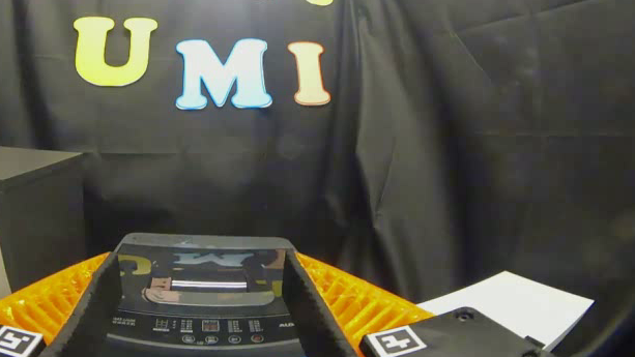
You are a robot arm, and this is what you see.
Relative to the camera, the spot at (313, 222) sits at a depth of 53 inches.
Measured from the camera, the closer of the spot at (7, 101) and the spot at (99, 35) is the spot at (7, 101).
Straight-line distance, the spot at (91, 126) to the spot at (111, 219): 15 inches.
